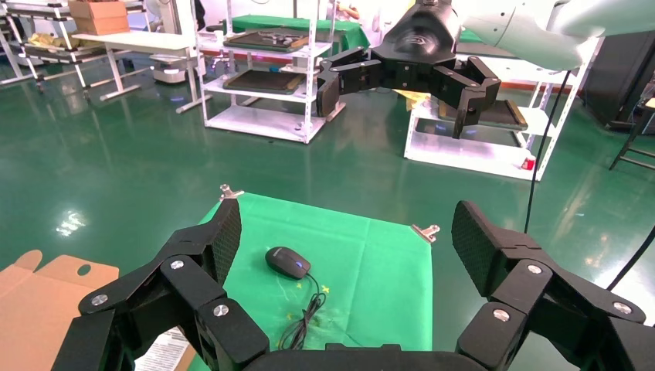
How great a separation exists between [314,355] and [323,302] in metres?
0.638

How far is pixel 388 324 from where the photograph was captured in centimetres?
64.6

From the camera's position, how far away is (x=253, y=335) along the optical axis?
0.079 metres

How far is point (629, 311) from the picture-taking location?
0.090m

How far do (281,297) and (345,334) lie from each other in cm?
14.8

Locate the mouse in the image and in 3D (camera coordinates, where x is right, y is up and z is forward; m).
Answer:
[287,262], at (-0.089, -0.159, 0.735)

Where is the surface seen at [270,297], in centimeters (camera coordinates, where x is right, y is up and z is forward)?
(-11.6, -21.9, 67.8)

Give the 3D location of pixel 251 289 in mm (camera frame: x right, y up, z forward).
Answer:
(-159, -206, 693)

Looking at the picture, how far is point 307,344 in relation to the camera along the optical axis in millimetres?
606

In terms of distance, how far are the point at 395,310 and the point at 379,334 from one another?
6.6 centimetres

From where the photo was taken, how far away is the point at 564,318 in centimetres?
9.8

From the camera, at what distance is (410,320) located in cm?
65.6

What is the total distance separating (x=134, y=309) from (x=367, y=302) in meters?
0.637

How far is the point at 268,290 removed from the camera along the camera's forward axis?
0.693m

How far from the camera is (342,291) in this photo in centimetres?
70.2
